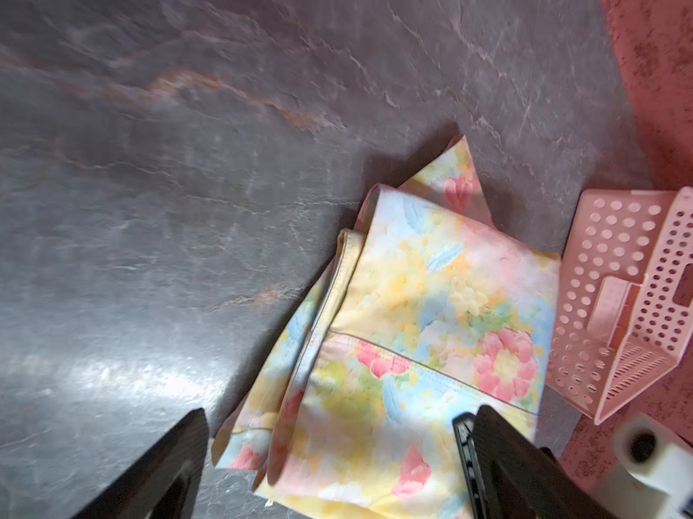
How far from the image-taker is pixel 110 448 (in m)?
0.157

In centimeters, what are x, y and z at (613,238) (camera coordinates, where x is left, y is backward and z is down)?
(-29.0, -32.3, -2.1)

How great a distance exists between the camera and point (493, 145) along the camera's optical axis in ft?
0.830

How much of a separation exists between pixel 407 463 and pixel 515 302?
127 mm

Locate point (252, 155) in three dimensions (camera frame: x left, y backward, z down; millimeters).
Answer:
(51, -156, -53)

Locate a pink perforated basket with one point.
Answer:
(648, 293)

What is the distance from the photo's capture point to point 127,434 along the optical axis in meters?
0.160

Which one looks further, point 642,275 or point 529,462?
point 642,275

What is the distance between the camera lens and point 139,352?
0.500 ft

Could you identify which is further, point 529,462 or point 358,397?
point 358,397

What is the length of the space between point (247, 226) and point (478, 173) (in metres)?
0.198

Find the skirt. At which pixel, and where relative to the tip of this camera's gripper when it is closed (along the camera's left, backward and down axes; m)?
[422,314], offset (-0.053, -0.103, -0.015)

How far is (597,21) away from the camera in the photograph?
0.926 feet

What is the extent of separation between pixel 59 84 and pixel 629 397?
0.611 m

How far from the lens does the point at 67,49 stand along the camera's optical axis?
0.111 metres

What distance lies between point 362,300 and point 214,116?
127 millimetres

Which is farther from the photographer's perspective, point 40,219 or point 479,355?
point 479,355

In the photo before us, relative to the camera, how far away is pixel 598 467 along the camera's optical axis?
1.972 ft

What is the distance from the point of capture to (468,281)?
20.3 centimetres
